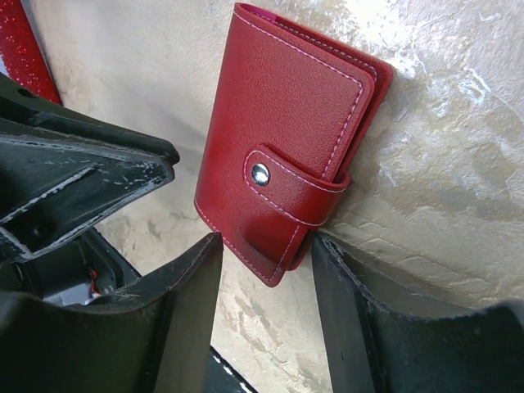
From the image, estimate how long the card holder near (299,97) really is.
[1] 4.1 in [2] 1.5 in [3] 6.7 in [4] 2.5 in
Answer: 1
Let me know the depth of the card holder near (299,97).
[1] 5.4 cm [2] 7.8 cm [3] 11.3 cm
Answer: 3
